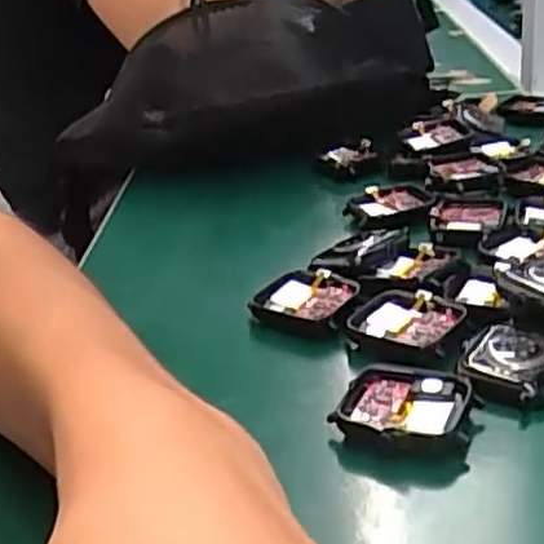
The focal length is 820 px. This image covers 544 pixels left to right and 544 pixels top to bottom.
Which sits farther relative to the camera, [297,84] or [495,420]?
[297,84]

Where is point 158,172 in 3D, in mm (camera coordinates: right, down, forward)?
(-76, -67, 558)

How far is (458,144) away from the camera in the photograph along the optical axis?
1.648 feet

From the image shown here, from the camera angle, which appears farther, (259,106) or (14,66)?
(14,66)

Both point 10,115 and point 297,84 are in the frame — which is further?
point 10,115

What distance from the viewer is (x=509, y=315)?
1.052ft

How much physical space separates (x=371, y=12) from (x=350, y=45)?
30 mm

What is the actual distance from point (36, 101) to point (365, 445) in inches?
36.78

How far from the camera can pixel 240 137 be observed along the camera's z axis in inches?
21.24

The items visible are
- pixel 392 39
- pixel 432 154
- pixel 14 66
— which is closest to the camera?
pixel 432 154

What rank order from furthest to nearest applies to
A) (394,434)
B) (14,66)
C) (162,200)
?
(14,66), (162,200), (394,434)

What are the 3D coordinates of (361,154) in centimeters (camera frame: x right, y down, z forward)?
(5.9, -7.7, 53.7)

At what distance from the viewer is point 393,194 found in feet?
1.487

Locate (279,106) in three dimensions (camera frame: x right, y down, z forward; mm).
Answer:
(5, -106, 529)

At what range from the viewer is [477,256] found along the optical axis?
37.4cm

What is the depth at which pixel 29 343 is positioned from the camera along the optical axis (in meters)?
0.253

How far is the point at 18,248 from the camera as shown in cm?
32.4

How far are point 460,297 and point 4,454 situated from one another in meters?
0.189

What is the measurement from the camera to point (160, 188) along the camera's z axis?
21.84 inches

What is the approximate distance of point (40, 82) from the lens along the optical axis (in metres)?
1.069

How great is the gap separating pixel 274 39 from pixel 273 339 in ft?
0.969

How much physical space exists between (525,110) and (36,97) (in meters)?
0.710

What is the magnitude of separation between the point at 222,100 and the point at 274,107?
0.036m
